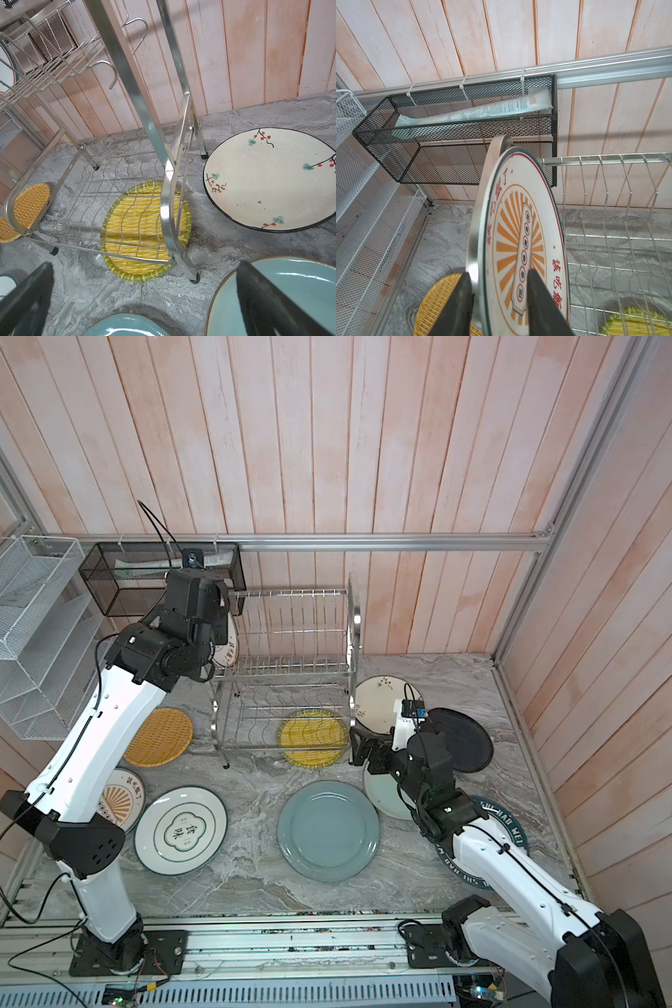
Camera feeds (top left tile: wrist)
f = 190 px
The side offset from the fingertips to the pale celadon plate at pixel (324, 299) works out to 20.3 cm right.
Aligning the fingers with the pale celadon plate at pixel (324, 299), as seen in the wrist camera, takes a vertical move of 13.2 cm down.
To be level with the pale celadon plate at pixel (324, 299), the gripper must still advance 6.0 cm.
